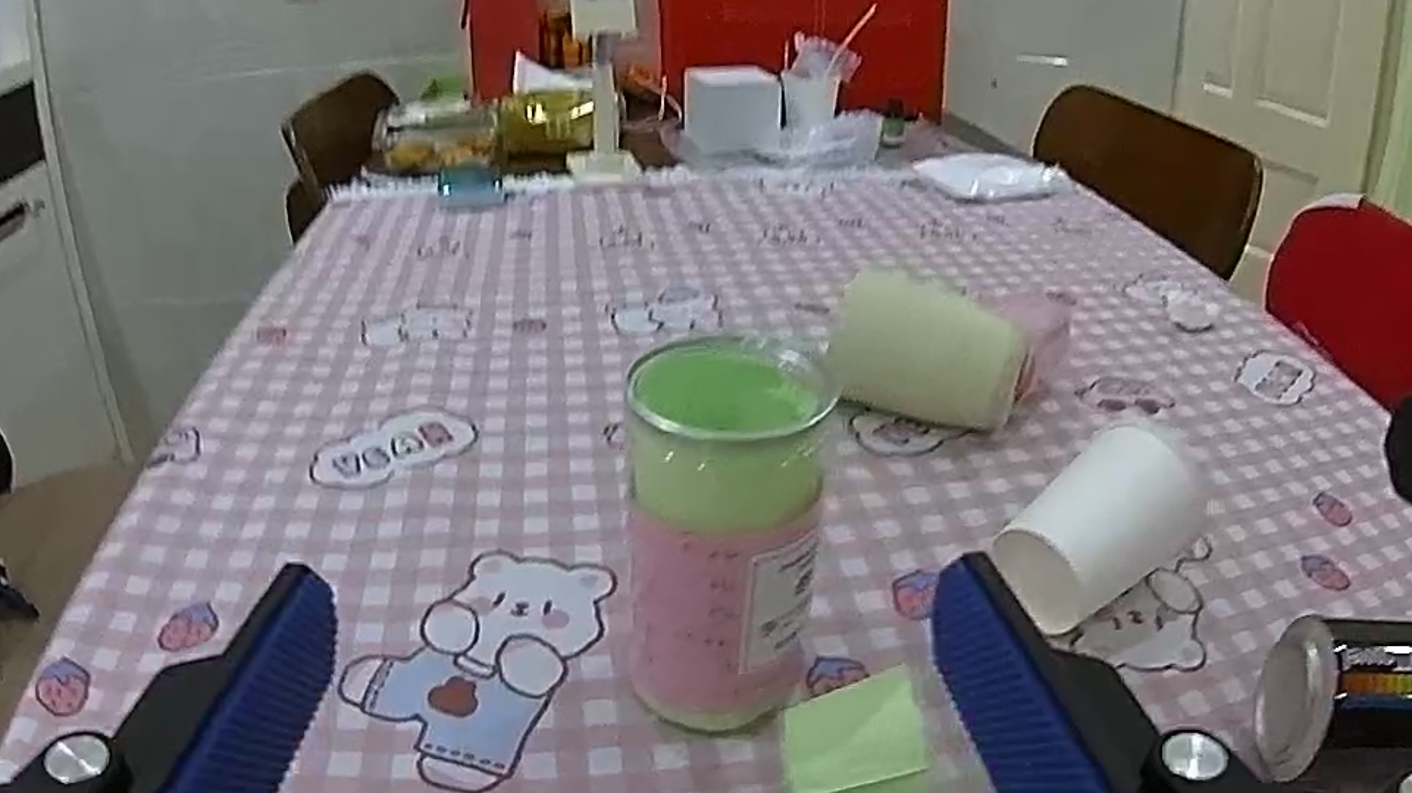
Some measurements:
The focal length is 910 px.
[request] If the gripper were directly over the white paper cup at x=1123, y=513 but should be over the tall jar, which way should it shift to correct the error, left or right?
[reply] left
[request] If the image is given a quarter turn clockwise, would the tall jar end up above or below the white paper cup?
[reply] above
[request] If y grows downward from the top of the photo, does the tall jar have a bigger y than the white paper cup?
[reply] yes
